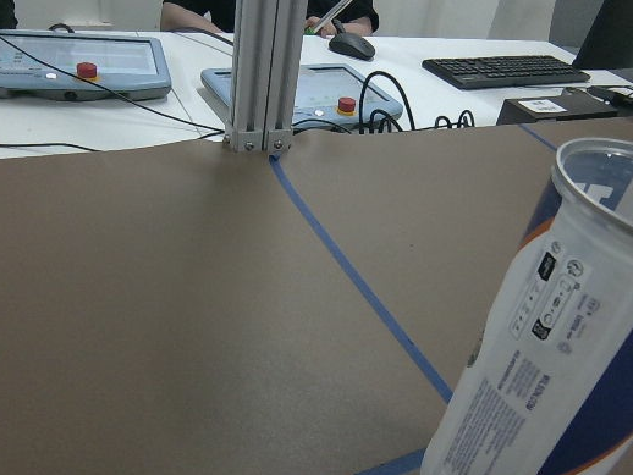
* **proximity winner the spot at (351, 21) vs the spot at (243, 242):** spot at (243, 242)
* **the spot at (58, 130) distance from lens (centimeters):** 78.9
* **front-most of the spot at (406, 473), the spot at (583, 434):** spot at (583, 434)
* **distance camera to the spot at (164, 126) (centimeters):** 84.5
* **distance camera to the spot at (127, 418) (centimeters):** 33.2
* **3D distance between the spot at (243, 242) and the spot at (127, 418) (centimeters):** 18.8
